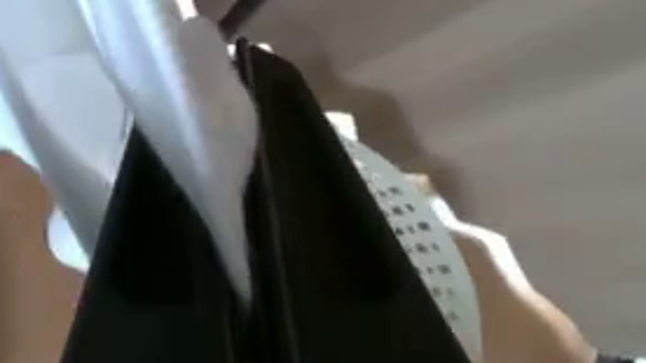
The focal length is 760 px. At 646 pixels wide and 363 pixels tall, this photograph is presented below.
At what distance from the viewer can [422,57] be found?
115.6 cm

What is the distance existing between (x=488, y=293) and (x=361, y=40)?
25.77 inches

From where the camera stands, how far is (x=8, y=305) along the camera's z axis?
47.76 inches

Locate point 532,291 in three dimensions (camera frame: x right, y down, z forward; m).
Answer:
(0.408, 0.215, 1.675)

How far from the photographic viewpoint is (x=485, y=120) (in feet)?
3.99

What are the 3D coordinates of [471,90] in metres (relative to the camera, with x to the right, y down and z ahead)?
(0.211, -0.135, 1.166)

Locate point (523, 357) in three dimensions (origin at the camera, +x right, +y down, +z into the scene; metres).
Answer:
(0.377, 0.336, 1.638)

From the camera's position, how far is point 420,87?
123.2 cm

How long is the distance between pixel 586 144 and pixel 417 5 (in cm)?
30.0

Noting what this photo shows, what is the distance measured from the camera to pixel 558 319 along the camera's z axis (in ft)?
5.55

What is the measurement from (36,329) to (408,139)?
71.6cm

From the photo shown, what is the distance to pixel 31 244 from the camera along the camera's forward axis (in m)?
1.24

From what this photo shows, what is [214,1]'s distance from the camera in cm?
129.5

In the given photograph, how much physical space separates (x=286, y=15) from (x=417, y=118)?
277mm

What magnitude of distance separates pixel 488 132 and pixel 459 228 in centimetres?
40.7

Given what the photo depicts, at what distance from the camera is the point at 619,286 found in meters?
1.44

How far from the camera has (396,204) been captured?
4.093ft

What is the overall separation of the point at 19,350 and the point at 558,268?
96.7 cm
